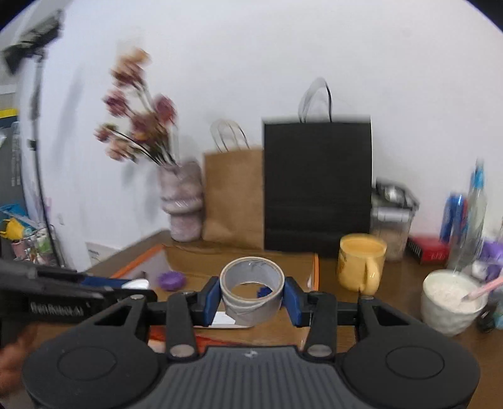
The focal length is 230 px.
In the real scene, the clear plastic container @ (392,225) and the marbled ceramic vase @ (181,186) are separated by 55.4 centimeters, point to point.
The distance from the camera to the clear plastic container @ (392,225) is 45.8 centimeters.
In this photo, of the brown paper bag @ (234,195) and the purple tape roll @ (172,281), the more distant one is the brown paper bag.
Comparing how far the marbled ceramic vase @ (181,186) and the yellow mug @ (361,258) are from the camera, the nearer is the yellow mug.
